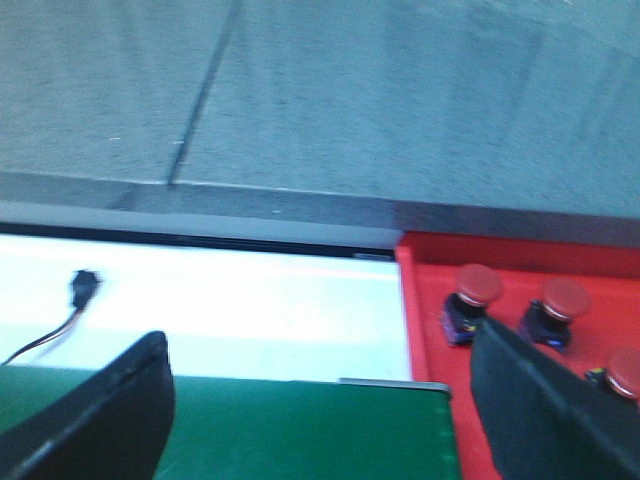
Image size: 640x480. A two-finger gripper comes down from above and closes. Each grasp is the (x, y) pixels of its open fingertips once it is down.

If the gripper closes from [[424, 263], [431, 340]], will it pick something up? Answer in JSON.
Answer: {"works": false, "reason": "misses"}

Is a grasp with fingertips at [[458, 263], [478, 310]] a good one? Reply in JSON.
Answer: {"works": false, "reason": "finger_hits_object"}

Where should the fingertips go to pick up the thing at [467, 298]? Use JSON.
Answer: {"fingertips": [[437, 288], [504, 318]]}

